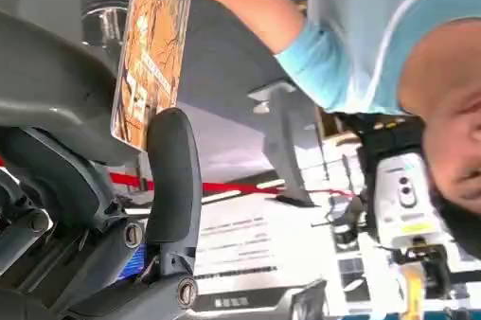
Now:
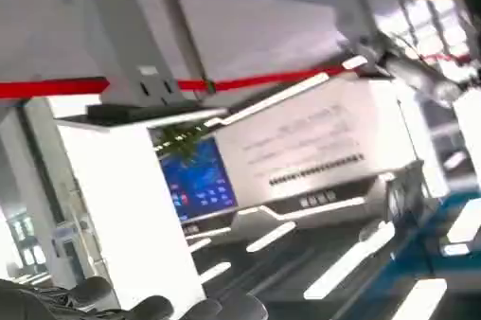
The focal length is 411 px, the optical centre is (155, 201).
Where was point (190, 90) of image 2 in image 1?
[124, 184]
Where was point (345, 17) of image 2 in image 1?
[271, 146]
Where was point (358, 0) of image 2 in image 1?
[283, 134]
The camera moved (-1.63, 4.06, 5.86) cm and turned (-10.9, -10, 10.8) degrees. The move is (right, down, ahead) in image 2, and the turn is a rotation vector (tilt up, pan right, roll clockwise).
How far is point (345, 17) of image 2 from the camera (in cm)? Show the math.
Match in image 1: (271, 146)
Lens distortion: small
With the camera's turn undone = (271, 146) rotated by (10.9, 10, -10.8) degrees = (339, 26)
Disparity in y = 26 - 17 = 9 px, too small to triangulate
Estimated depth ≈ 296.8 cm
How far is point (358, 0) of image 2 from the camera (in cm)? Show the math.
Match in image 1: (283, 134)
Lens distortion: small
With the camera's turn undone = (283, 134) rotated by (10.9, 10, -10.8) degrees = (352, 8)
Disparity in y = 8 - 0 = 8 px, too small to triangulate
Estimated depth ≈ 287.6 cm
